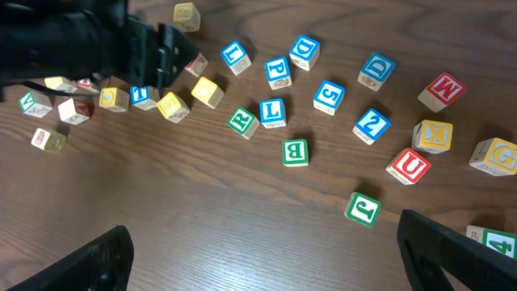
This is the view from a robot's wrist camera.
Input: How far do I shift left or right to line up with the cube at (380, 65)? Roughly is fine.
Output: right 15 cm
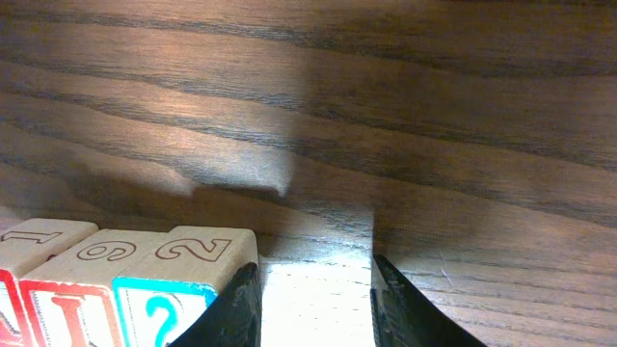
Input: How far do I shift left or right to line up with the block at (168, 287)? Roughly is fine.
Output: left 3 cm
